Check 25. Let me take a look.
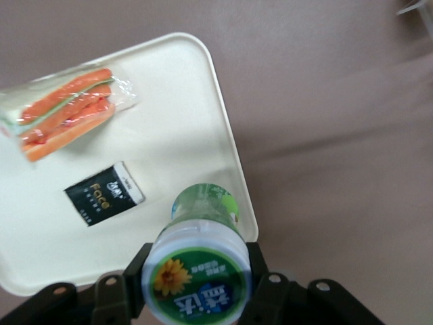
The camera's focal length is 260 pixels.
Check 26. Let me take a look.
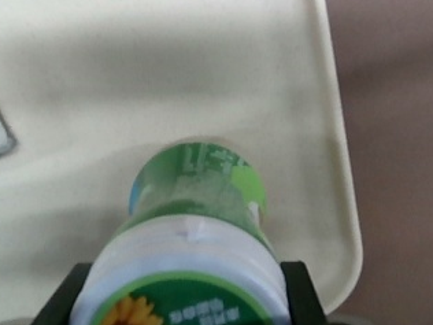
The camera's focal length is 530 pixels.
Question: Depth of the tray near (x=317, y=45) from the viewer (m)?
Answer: 0.189

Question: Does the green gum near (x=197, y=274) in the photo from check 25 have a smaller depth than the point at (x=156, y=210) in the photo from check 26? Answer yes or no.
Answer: Yes.

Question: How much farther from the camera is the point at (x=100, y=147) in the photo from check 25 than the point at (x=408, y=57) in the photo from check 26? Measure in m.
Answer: 0.119

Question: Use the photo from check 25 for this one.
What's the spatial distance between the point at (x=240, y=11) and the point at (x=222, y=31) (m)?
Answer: 0.026

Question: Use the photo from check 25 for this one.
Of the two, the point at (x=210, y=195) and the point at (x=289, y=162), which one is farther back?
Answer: point at (x=289, y=162)

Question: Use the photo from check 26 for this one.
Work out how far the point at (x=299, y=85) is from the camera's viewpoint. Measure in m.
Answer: 0.197

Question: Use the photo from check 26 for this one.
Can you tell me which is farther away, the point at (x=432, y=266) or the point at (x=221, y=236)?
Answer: point at (x=432, y=266)

